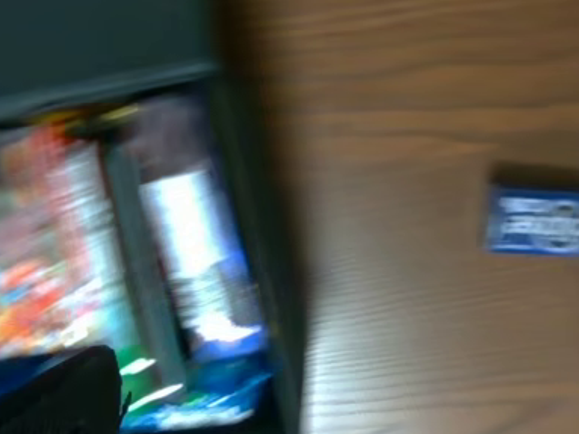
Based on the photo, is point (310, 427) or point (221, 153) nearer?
point (221, 153)

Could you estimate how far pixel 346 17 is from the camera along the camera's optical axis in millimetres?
266

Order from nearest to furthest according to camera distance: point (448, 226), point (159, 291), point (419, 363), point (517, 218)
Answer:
point (159, 291), point (517, 218), point (448, 226), point (419, 363)

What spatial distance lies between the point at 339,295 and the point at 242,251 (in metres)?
0.11

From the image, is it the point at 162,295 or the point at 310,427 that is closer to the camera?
the point at 162,295

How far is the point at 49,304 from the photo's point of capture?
9.99 inches

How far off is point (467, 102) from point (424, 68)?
32 mm

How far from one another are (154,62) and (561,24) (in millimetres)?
218

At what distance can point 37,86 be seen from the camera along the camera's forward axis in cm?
21.0

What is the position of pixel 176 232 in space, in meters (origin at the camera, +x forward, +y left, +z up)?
(0.221, 0.048, -0.006)

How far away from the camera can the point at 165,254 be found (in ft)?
0.73

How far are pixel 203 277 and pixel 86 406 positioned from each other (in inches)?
5.32

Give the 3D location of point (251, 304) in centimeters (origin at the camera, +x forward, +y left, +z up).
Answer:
(22.8, 1.6, -4.0)

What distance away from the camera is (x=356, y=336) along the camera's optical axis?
1.034 ft

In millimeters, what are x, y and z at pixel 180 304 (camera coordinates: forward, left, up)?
(231, 48, -40)

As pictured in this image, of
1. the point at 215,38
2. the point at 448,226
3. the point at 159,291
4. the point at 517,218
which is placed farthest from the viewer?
the point at 448,226

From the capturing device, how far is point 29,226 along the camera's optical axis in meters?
0.24

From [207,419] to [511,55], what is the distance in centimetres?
25.2

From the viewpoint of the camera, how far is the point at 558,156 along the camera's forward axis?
275mm

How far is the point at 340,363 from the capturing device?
1.053 feet

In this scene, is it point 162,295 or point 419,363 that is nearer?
point 162,295

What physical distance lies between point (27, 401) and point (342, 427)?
289 mm

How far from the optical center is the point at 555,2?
0.829ft
